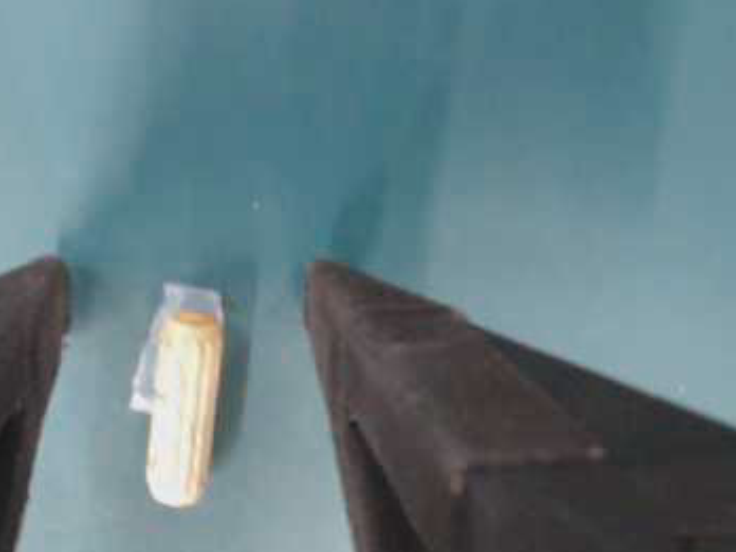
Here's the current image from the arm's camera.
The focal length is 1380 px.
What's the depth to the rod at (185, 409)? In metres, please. 0.181 m.
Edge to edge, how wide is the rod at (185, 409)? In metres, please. 0.013 m.
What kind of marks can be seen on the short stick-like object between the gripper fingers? Brownish streaks along its length
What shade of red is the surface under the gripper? It's blue-green, not red.
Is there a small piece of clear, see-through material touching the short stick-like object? Yes, a clear piece sits against its top and left side.
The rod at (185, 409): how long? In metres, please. 0.030 m.
